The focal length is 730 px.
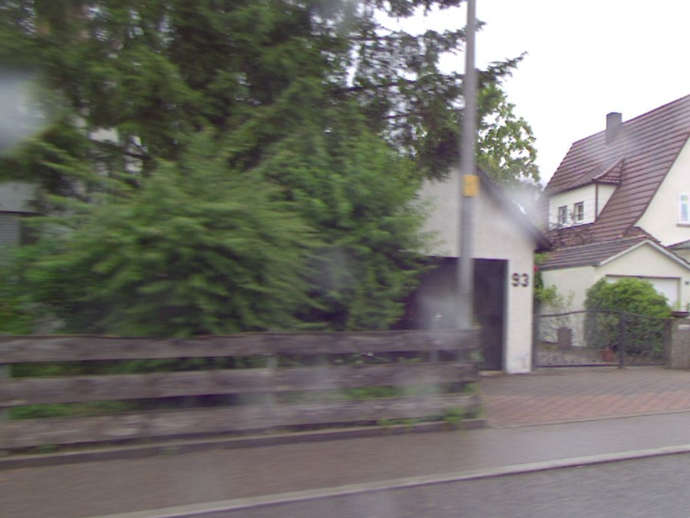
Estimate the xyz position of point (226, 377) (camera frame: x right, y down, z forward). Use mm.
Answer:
(-977, 962, 6315)

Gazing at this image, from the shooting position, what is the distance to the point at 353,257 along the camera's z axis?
805 cm

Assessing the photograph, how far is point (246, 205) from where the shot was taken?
673cm

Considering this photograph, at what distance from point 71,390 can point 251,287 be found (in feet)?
5.76

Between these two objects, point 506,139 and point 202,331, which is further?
point 506,139

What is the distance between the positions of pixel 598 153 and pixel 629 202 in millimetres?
7778

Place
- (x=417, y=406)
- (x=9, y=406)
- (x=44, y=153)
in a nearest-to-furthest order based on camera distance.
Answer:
(x=9, y=406), (x=417, y=406), (x=44, y=153)

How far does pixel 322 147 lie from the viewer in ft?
26.4

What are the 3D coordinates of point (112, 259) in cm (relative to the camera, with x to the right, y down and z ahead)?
(-225, 1, 755)

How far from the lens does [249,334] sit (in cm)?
633

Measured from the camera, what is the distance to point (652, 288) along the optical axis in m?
16.1

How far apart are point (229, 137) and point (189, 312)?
2509mm

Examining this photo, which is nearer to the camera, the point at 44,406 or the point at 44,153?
the point at 44,406

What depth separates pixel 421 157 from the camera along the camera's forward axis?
35.2 feet

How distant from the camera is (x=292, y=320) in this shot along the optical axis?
25.5 feet

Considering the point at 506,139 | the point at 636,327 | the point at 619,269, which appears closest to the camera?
the point at 636,327

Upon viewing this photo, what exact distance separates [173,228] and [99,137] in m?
3.44

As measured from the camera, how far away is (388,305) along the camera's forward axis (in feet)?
26.8

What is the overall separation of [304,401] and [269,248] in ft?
4.39

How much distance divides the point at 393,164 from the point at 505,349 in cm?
617

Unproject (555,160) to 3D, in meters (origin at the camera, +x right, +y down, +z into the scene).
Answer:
(12.31, -5.52, 41.65)

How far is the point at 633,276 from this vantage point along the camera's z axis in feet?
54.8

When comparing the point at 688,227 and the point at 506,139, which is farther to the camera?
the point at 506,139
